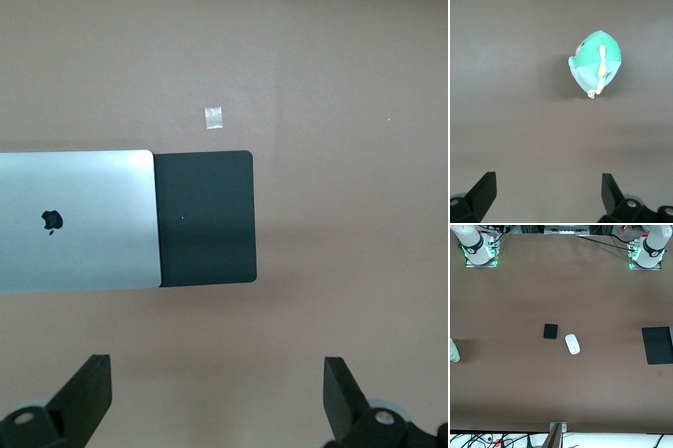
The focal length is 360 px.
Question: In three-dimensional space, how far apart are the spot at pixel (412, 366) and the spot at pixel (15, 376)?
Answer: 0.670m

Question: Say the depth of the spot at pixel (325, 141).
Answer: 0.544m

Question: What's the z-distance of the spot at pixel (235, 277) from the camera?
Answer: 0.576m

